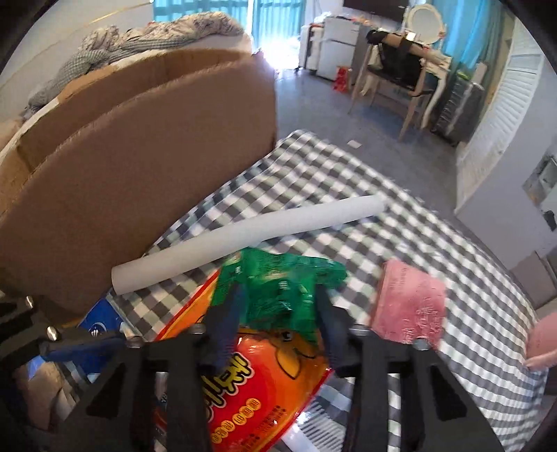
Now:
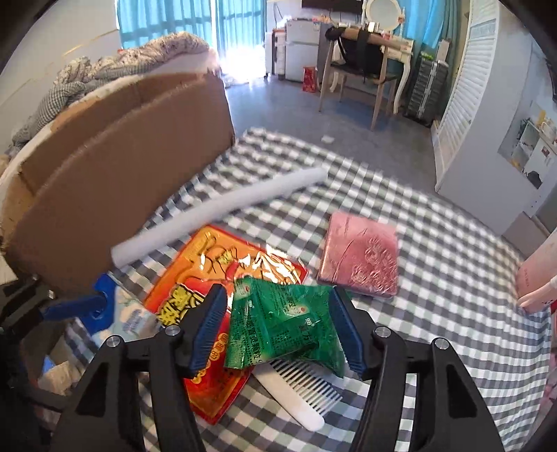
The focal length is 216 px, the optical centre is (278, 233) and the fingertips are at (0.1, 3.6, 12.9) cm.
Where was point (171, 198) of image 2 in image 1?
[194, 210]
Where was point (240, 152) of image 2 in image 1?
[282, 160]
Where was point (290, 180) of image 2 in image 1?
[343, 209]
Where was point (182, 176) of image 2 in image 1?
[211, 181]
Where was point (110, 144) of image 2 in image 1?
[121, 126]
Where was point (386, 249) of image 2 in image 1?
[436, 311]
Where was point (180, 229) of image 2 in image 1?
[203, 255]
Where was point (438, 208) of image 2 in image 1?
[481, 259]
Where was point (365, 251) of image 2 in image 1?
[416, 312]
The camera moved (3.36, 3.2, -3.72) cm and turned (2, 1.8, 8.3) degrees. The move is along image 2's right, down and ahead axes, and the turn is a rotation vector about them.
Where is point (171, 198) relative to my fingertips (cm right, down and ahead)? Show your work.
Match in image 1: (194, 210)
Lens distortion: too large to triangulate
Estimated depth ≈ 19.4 cm
Right of the camera ≈ -10.6 cm
Down from the camera ≈ -3.5 cm
From the fingertips = (right, down, depth) - fingertips = (-10.6, -3.5, 19.4) - (0.1, 3.6, 12.9) = (-10.7, -7.1, 6.5) cm
Between the fingers? no
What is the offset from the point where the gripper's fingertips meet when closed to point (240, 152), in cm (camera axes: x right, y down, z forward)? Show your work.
Match in image 1: (282, 160)
Lens distortion: too large to triangulate
Estimated depth ≈ 23.9 cm
Right of the camera ≈ -4.6 cm
Down from the camera ≈ -9.5 cm
From the fingertips = (right, down, depth) - fingertips = (-4.6, -9.5, 23.9) - (0.1, 3.6, 12.9) = (-4.7, -13.1, 11.0) cm
Between the fingers? no
